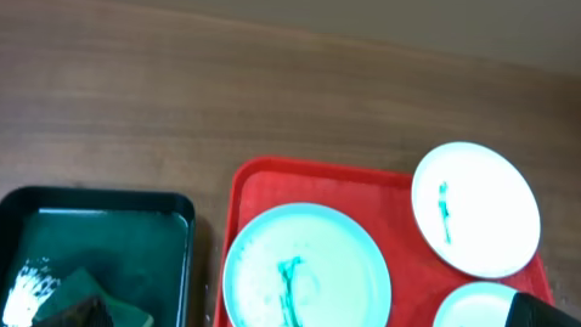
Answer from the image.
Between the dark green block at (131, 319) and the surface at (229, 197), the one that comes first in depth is the dark green block at (131, 319).
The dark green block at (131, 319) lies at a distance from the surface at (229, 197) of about 17.0 centimetres.
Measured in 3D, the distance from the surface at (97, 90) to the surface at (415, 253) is 46.1 centimetres.
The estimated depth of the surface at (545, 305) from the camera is 7.9 centimetres.
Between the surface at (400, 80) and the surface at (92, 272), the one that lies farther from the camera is the surface at (400, 80).
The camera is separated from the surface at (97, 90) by 53.2 centimetres.
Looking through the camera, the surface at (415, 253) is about 48.3 centimetres away.
